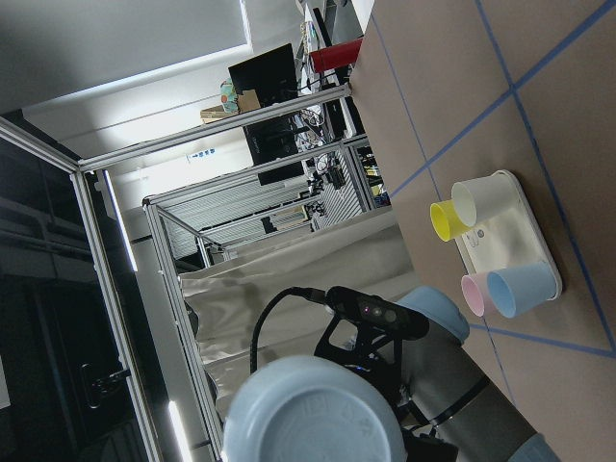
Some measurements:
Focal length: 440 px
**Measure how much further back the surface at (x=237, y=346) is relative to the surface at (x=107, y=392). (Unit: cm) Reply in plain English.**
Something like 62.6 centimeters.

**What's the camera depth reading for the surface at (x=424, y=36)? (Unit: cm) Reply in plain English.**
Maybe 85.5 centimeters.

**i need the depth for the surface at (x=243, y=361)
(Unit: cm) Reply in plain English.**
It's roughly 195.6 centimeters from the lens.

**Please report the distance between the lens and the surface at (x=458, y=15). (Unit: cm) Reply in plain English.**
It's about 72.0 centimeters away.

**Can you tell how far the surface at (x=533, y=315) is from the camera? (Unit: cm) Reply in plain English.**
About 78.4 centimeters.

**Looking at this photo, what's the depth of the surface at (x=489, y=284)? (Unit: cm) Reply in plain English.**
72.5 centimeters from the camera.

